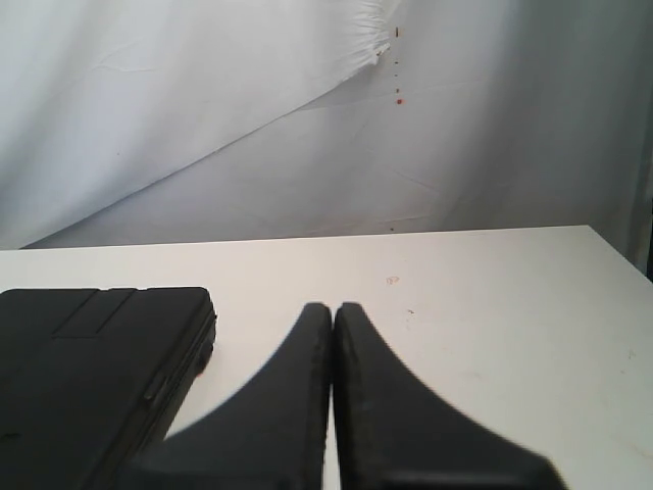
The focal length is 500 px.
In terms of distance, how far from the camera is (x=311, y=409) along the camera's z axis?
0.071 metres

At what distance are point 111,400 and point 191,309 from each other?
4.34 inches

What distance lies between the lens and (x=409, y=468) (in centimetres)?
5.3

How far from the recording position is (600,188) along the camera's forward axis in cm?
93.7

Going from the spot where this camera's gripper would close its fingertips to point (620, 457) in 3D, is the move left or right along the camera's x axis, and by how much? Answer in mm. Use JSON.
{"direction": "right", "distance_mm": 200}

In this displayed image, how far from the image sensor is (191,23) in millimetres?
816

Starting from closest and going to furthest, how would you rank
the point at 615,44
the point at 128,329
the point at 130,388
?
the point at 130,388, the point at 128,329, the point at 615,44

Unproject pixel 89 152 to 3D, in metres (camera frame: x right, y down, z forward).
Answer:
(-0.412, -0.125, 0.883)

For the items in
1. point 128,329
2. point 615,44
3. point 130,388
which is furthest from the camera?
point 615,44

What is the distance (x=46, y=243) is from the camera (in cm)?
95.6

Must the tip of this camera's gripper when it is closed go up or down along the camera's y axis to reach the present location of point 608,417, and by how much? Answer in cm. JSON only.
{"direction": "down", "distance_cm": 11.0}

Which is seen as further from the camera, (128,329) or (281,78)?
(281,78)

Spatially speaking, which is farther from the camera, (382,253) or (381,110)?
(381,110)

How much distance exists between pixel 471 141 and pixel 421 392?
0.897 m

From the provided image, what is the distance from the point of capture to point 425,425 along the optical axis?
6.6 centimetres

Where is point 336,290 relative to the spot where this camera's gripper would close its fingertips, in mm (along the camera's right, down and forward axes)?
(10, 40, 442)

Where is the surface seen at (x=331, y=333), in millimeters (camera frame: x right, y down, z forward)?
(1, 22, 100)

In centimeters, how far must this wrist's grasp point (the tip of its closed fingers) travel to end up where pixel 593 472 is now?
30.9

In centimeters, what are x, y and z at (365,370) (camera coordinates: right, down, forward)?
(0.7, 2.4, 8.4)

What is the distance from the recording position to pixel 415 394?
0.077 m

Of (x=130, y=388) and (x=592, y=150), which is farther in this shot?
(x=592, y=150)

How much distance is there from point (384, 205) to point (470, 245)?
33.4 cm

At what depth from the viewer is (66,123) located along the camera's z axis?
859 millimetres

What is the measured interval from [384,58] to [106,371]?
0.678m

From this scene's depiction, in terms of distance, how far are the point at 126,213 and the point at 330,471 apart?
0.728 meters

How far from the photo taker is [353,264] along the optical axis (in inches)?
24.19

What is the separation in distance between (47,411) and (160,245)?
0.380 meters
